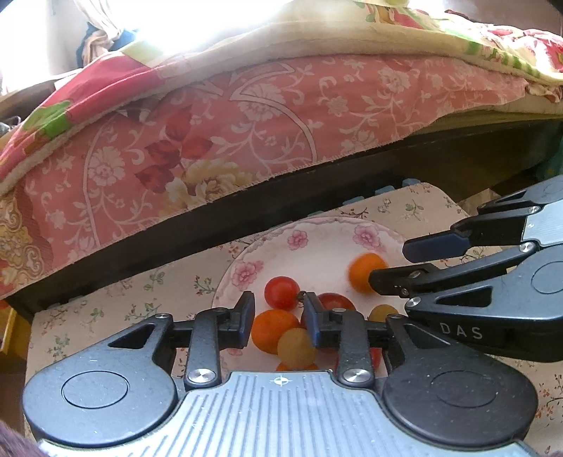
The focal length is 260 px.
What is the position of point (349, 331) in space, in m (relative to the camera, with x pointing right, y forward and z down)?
(0.025, 0.089, 0.034)

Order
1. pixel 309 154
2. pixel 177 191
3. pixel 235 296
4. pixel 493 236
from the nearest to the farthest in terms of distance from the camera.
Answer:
pixel 493 236 → pixel 235 296 → pixel 177 191 → pixel 309 154

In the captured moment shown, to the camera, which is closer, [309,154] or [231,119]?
[231,119]

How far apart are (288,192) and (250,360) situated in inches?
6.77

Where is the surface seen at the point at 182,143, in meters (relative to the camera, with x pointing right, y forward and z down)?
(-0.091, 0.222, -0.088)

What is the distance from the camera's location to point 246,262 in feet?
0.745

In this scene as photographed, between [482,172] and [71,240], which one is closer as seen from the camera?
[71,240]

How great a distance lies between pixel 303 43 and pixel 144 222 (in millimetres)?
243

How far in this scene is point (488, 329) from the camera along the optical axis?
0.064m

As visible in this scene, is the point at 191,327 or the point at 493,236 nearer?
the point at 191,327

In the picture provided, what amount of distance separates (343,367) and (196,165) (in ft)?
0.726

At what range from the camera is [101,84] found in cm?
16.8

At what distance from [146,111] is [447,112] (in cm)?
36.9

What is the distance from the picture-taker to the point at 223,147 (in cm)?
23.4

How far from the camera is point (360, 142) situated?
26.6cm

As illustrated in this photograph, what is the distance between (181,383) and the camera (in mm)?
57

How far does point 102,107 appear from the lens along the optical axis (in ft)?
0.559

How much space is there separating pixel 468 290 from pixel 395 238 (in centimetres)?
13.9

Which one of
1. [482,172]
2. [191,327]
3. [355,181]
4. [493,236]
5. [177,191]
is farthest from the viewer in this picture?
[482,172]

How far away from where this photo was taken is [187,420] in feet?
0.135

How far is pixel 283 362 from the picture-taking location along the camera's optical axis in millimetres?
152

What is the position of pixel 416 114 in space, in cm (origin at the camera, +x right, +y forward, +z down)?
(16.6, 26.6, -15.0)

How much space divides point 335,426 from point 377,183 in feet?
1.013
